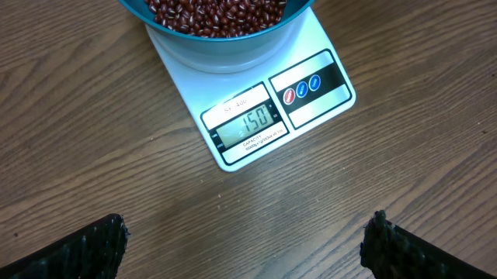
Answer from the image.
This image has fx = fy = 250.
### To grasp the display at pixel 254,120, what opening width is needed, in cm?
2.0 centimeters

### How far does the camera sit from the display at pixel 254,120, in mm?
237 millimeters

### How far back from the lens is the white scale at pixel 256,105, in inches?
9.3 inches

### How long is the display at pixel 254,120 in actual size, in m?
0.051 meters

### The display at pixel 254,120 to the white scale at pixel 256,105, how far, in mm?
14 millimeters

